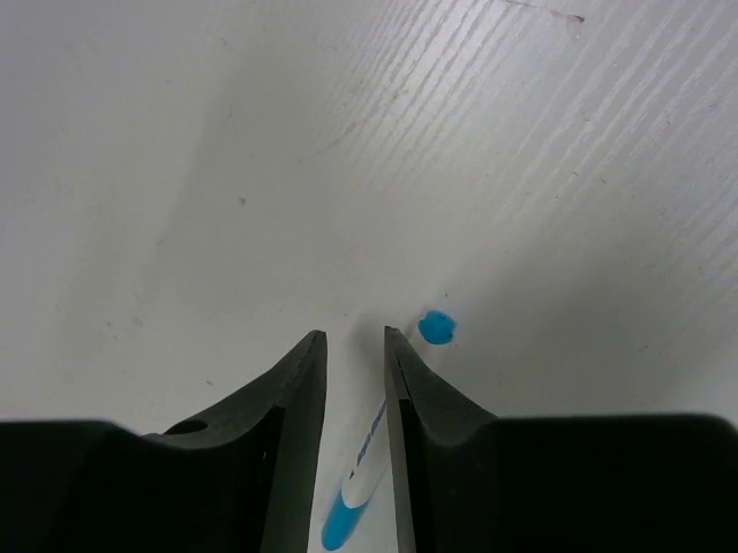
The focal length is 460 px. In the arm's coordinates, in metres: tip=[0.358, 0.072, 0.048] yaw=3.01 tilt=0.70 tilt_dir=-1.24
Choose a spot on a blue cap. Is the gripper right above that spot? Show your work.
Blue cap: pixel (436, 327)
Going straight down, the gripper lands at: (378, 317)
Gap right in the picture ≈ 0.021 m
Gap up in the picture ≈ -0.001 m
Picture right, in the arm's axes = (cos(yaw), sin(yaw)) = (cos(3.01), sin(3.01)) = (-0.991, 0.131)
Picture up, in the arm's axes = (-sin(yaw), cos(yaw)) = (-0.131, -0.991)
Move = gap right * picture right + gap up * picture up = 0.021 * (-0.991, 0.131) + (-0.001) * (-0.131, -0.991) = (-0.021, 0.004) m
New position = tip + move = (0.358, 0.072) + (-0.021, 0.004) = (0.337, 0.076) m
Distance to move = sqrt((-0.021)^2 + 0.004^2) = 0.021 m
Lined up (within 0.02 m)? 0.021 >= 0.02, so no
